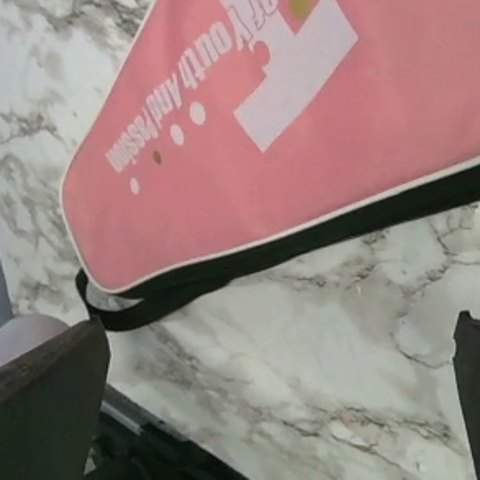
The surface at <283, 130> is 1.6cm above the tabletop.
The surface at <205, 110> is 2.2cm above the tabletop.
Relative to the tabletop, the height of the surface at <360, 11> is 1.6cm.
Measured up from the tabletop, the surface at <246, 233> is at 1.5cm.
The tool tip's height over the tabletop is 13.3cm.
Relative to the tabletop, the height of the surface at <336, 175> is 1.5cm.
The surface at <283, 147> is 1.6cm above the tabletop.
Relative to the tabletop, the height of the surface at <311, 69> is 1.6cm.
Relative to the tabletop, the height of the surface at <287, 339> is 0.0cm.
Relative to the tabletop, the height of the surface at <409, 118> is 1.5cm.
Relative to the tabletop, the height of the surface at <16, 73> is 0.0cm.
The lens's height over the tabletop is 22.3cm.
